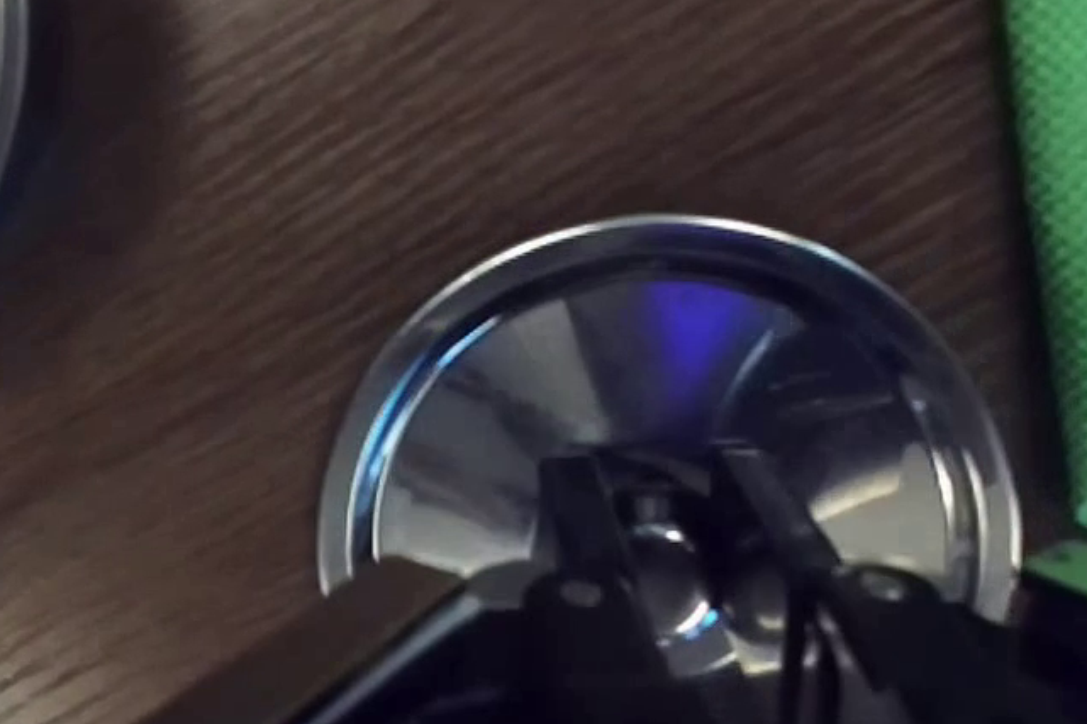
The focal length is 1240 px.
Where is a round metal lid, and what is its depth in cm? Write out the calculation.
Pixel: (648, 329)
Edges: (355, 396), (992, 423)
Span in the image = sqrt((992 - 355)**2 + (423 - 396)**2) = 638 px
True span ~ 8.7 cm
Distance from the camera = focal length * true span / span in the image = 1240 * 8.7 / 638 = 16.9 cm
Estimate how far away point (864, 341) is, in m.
0.166
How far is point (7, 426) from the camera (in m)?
0.186
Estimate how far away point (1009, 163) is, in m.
0.167
